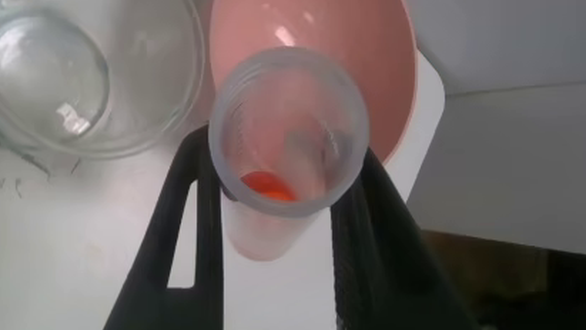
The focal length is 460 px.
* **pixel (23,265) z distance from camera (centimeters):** 22
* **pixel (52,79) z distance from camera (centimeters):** 23
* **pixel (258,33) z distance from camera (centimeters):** 29
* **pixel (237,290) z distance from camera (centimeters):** 31
